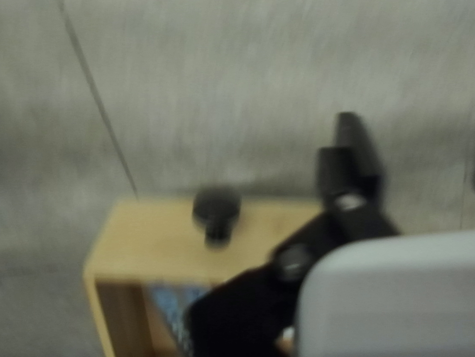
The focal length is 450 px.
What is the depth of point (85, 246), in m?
0.486
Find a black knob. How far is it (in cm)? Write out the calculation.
Location: (216, 204)
Edges: (192, 214), (237, 219)
Size in the image = √((237 - 192)² + (219 - 214)²) = 45 px
Actual size ≈ 2.8 cm
Distance = focal length · actual size / size in the image = 450 · 2.8 / 45 = 28.0 cm
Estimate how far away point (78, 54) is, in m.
0.362
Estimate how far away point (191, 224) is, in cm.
28.3
